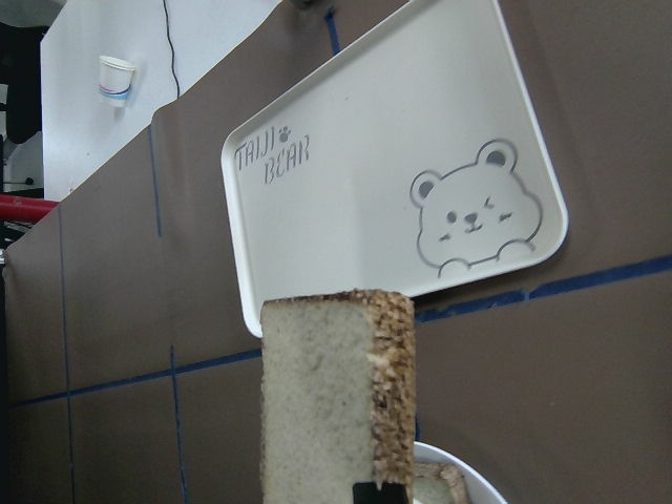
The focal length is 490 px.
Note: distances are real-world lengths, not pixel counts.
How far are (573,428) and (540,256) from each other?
0.398ft

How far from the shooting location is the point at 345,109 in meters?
0.50

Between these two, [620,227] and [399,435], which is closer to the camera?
[399,435]

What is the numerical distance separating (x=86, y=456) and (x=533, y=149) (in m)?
0.90

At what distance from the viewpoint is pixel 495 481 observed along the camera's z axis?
367mm

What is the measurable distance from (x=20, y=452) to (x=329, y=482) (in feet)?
4.26

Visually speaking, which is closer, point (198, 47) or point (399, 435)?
point (399, 435)

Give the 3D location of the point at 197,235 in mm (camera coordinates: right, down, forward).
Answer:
(-195, -21, 678)

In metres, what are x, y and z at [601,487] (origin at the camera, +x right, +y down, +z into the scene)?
(0.175, 0.157, 0.320)

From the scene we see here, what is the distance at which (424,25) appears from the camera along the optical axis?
1.448 ft

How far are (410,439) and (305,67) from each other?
507 mm

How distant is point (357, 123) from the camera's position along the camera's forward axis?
0.49 metres

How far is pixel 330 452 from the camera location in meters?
0.12

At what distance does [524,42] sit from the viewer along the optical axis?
0.38 m

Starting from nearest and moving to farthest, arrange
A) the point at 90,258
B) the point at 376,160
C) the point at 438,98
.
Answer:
the point at 438,98
the point at 376,160
the point at 90,258

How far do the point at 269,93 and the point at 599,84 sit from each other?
373 millimetres

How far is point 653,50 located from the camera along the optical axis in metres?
0.32

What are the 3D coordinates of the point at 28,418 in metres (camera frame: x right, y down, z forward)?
(-0.697, 0.380, 1.093)

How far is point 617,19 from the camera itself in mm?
334

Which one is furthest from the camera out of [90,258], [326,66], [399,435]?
[90,258]

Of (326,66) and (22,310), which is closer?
(326,66)

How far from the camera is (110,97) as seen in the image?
119.4 cm

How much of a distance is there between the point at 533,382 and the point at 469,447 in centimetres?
7.6
